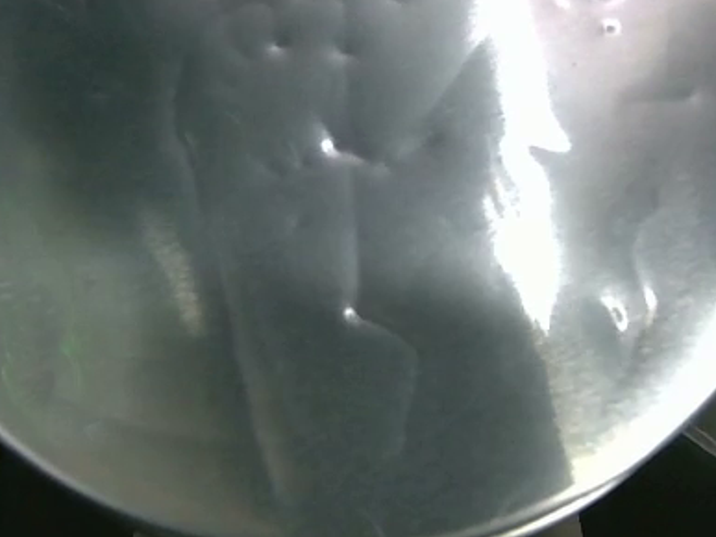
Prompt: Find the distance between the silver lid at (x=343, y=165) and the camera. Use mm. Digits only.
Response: 62

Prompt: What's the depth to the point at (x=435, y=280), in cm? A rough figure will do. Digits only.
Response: 6

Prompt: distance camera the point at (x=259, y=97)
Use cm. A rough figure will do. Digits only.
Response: 6

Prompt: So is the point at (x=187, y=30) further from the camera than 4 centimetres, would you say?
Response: yep

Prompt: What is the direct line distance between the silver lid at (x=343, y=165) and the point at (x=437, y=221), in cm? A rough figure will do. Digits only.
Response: 1

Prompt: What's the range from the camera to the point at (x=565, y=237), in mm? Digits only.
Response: 61

